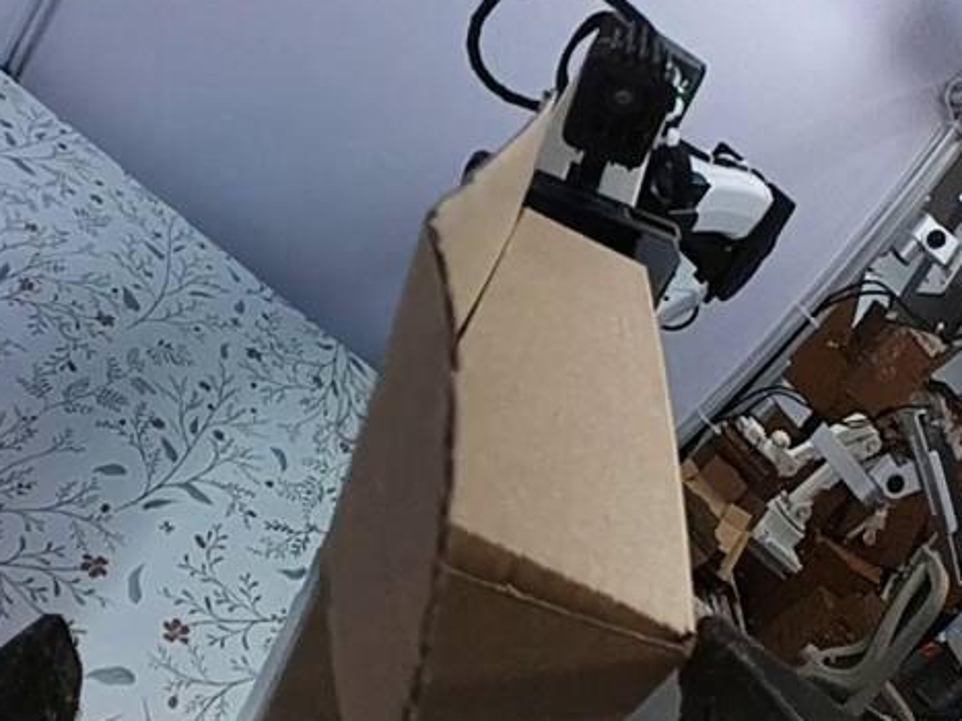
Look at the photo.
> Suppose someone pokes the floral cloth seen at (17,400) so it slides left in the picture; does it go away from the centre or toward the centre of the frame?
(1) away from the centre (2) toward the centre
(1)
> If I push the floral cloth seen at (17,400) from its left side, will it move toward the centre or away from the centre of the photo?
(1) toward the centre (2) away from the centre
(1)
